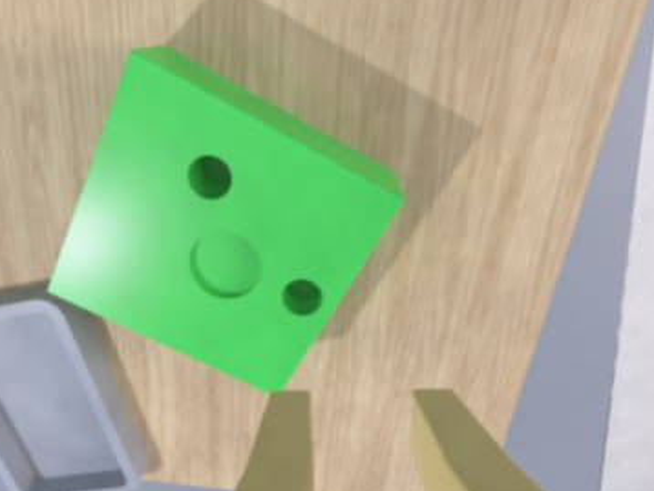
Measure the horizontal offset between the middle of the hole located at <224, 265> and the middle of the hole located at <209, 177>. around 1.6 inches
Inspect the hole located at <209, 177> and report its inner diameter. around 0.8 inches
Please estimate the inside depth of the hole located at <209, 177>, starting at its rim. around 1.0 inches
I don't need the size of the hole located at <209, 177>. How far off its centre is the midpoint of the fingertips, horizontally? around 2.4 inches
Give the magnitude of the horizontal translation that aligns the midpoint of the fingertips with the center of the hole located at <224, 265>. around 2.6 inches
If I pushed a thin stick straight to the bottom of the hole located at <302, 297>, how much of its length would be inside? around 0.7 inches
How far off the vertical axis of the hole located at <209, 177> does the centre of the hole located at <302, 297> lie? around 2.8 inches
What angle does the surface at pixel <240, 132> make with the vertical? around 90°
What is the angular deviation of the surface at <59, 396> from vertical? around 90°
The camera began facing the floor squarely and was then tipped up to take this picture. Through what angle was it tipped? around 21°
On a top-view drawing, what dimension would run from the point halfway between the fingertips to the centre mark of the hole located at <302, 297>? around 2.2 inches
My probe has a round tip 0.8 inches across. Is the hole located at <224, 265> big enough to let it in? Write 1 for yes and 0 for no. 1
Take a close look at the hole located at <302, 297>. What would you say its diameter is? around 0.8 inches
